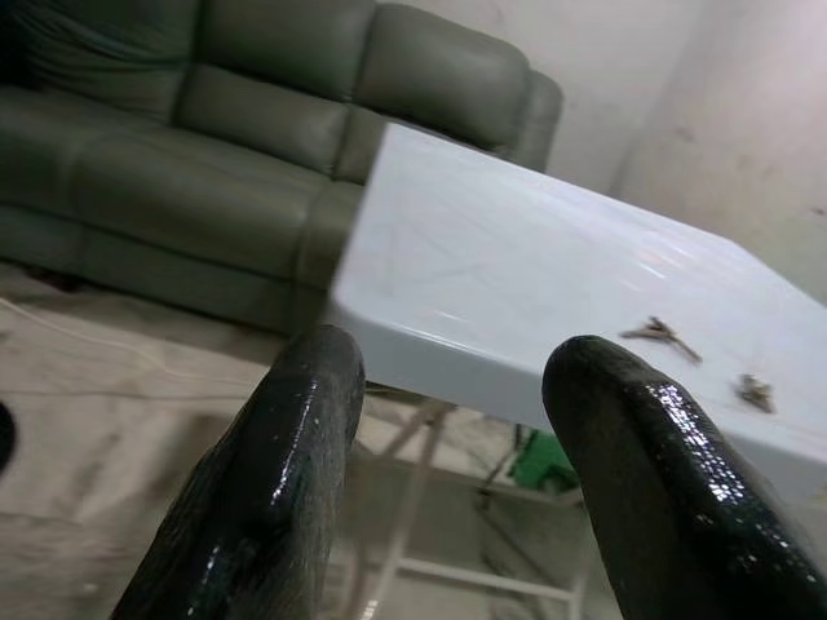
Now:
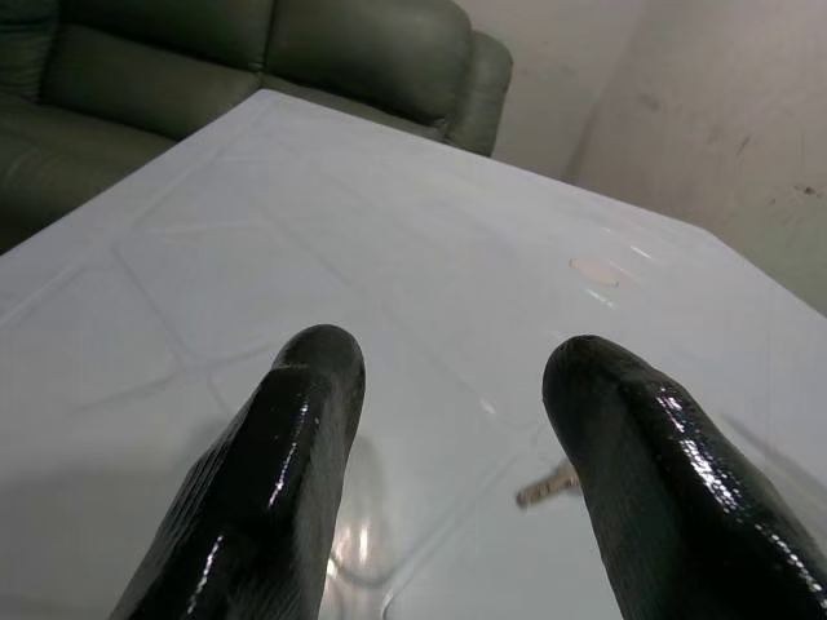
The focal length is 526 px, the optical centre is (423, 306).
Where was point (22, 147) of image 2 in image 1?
[178, 163]
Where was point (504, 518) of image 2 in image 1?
hidden
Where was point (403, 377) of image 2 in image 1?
[553, 294]
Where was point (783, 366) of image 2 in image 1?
[783, 325]
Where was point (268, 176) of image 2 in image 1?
[428, 186]
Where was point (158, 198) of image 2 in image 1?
[385, 196]
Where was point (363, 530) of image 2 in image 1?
hidden
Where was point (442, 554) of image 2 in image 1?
hidden
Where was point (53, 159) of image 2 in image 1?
[201, 172]
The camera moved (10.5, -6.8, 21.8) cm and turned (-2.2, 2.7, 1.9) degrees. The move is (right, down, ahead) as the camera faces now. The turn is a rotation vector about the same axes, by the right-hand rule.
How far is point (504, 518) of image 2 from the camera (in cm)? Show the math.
In image 1: hidden, so can't triangulate
Estimated depth ≈ 20.5 cm
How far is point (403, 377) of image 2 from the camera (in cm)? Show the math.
In image 1: (553, 294)
Lens distortion: small
Without the rotation = (553, 294) rotated by (2.2, -2.7, -1.9) degrees = (526, 270)
Parallax in x = 526 - 403 = 123 px
Pixels from centre = 526 - 423 = 103 px
Depth = (focal length · move right - pixels from centre · move ahead) / parallax = (526 · 10.5 - 103 · 21.8) / 123 = (5523 - 2245.4) / 123 = 3277.6 / 123 = 26.6 cm
